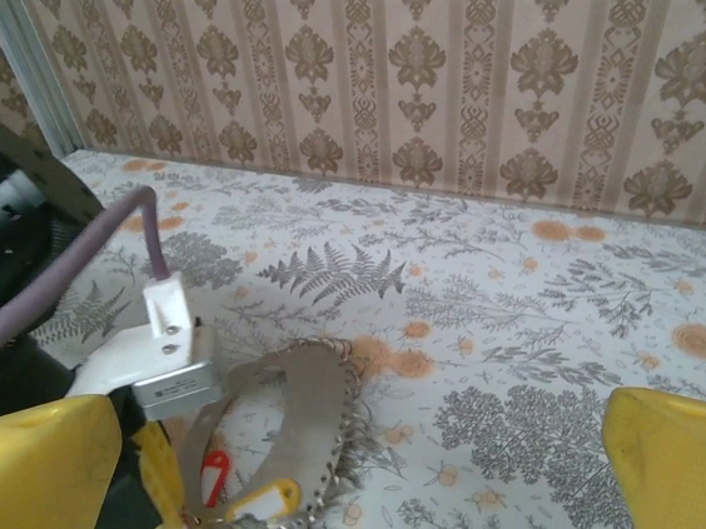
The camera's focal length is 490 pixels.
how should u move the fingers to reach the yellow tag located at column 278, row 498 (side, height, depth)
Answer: 0.051 meters left; 0.225 meters down; 0.146 meters forward
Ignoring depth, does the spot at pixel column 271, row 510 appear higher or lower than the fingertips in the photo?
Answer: lower
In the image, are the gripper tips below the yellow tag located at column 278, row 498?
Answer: no
